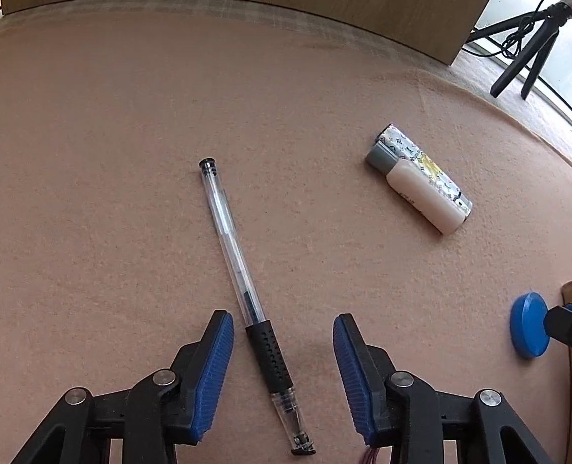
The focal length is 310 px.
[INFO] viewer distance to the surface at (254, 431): 11.1 centimetres
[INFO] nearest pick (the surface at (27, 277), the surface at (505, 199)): the surface at (27, 277)
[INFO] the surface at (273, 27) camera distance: 22.0 centimetres
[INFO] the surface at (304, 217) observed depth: 15.6 centimetres
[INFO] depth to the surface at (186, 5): 21.2 centimetres
